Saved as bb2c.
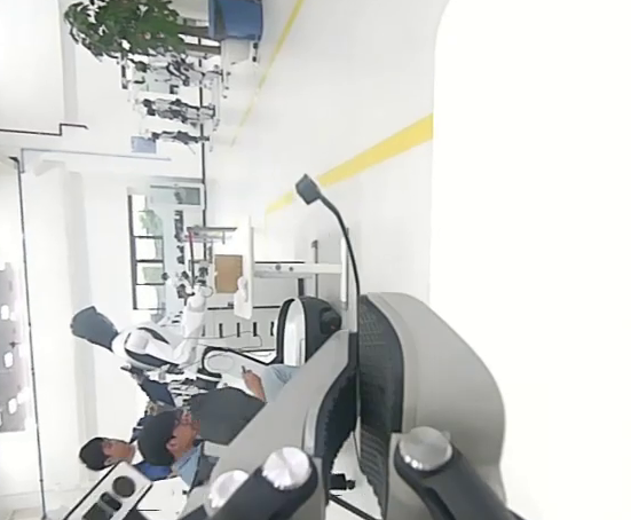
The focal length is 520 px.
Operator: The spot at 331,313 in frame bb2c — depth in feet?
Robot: Estimated at 10.1 feet.
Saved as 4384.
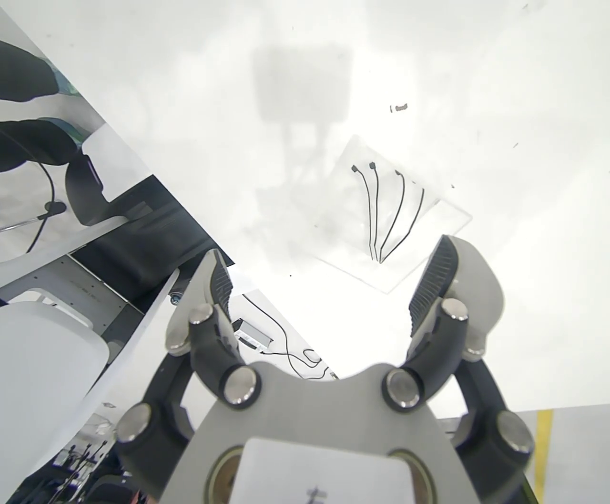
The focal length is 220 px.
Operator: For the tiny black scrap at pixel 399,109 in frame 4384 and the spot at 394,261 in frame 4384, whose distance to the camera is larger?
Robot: That would be the spot at 394,261 in frame 4384.
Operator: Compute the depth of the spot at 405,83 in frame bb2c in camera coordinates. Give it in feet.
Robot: Depth: 7.5 feet.
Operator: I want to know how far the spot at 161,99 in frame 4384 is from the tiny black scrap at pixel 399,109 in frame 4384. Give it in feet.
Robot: It comes to 0.6 feet.
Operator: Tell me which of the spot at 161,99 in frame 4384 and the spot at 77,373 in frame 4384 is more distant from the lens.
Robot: The spot at 77,373 in frame 4384 is more distant.
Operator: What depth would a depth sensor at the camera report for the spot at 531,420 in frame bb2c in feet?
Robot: About 1.4 feet from the camera.
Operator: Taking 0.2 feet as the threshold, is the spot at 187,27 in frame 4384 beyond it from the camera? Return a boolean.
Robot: true
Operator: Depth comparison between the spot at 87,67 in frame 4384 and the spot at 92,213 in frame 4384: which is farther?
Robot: The more distant is the spot at 92,213 in frame 4384.
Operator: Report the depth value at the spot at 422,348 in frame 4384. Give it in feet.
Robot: Approximately 0.2 feet.
